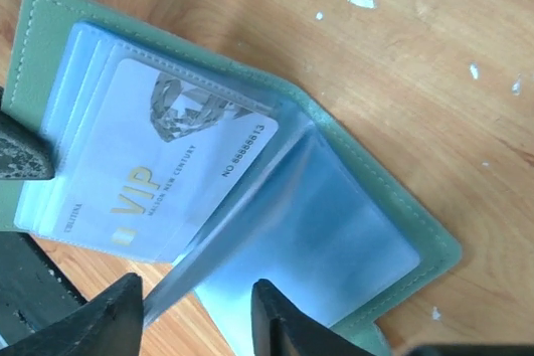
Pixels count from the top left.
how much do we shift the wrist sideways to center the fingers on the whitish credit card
Left by 7 mm.
